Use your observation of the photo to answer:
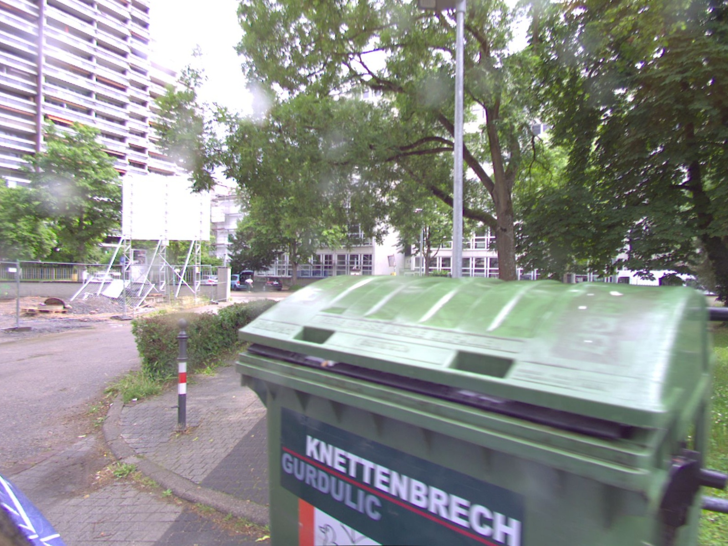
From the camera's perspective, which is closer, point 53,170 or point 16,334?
point 16,334

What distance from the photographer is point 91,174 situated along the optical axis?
29075 millimetres

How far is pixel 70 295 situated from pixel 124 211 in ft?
21.8

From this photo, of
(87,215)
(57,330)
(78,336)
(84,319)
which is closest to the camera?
(78,336)

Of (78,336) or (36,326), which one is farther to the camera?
(36,326)

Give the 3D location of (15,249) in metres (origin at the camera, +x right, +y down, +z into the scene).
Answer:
(-40.71, -2.52, 48.77)

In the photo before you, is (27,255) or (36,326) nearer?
(36,326)

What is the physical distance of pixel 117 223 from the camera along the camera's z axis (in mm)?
29714

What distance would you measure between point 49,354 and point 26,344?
235 cm

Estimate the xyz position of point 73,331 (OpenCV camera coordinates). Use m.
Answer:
(-9.81, 1.78, 13.97)

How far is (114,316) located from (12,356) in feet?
33.5

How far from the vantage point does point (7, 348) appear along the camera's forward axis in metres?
10.3

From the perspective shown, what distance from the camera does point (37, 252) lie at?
56092 millimetres

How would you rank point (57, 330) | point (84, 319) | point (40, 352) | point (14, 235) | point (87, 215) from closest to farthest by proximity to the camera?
point (40, 352)
point (57, 330)
point (84, 319)
point (87, 215)
point (14, 235)

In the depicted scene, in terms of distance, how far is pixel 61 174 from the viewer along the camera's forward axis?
2986 cm

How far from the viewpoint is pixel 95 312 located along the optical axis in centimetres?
1812

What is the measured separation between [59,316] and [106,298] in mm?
5774

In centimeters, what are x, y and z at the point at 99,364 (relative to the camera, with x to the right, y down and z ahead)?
(-525, 163, 818)

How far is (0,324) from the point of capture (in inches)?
620

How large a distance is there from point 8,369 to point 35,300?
883 inches

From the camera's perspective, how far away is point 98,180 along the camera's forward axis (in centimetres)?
2864

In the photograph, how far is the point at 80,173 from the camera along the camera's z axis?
3144 cm

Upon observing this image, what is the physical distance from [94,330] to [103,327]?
3.14ft
